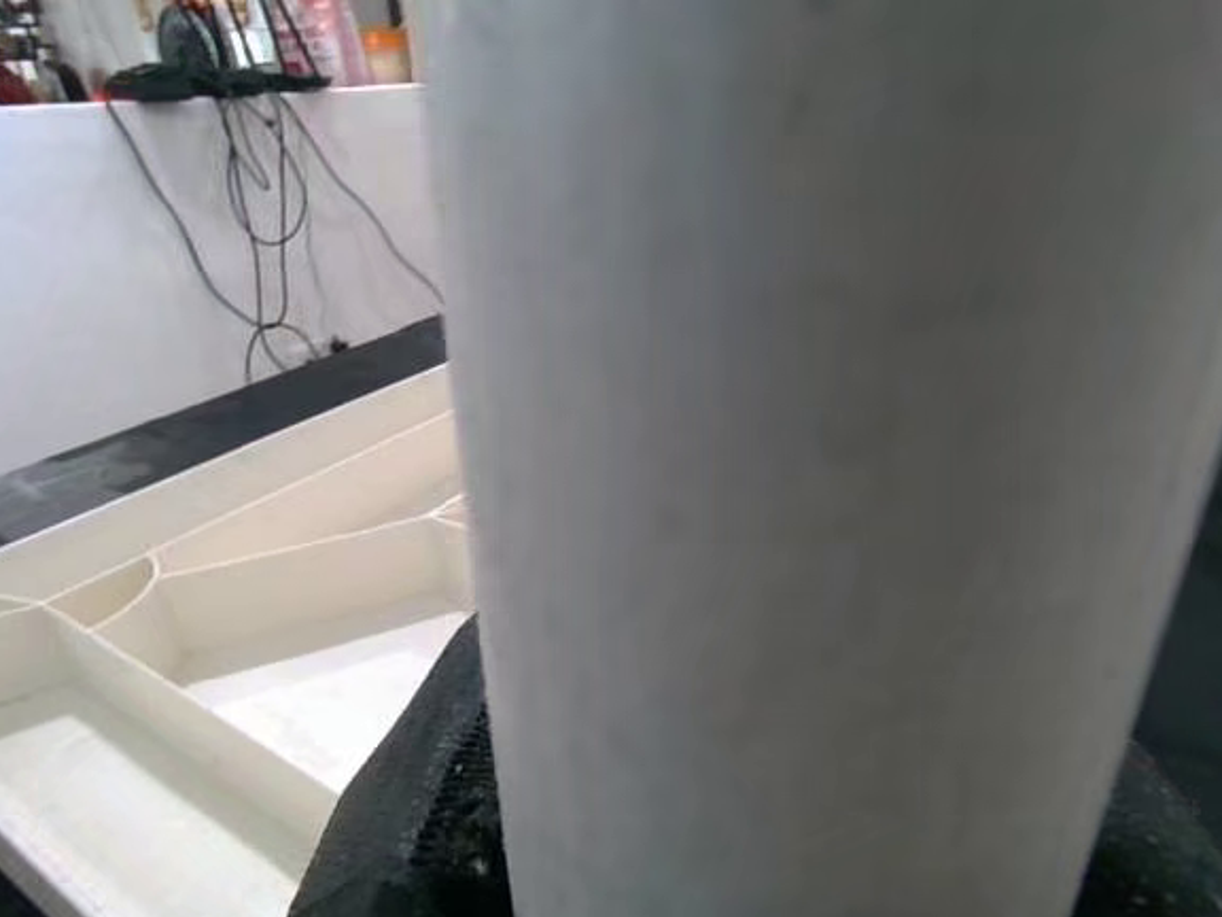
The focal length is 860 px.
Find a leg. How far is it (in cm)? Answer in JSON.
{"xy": [862, 489], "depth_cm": 4.4}
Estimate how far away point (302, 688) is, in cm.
27.0
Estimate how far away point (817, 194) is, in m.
0.039
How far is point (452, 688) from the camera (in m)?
0.073
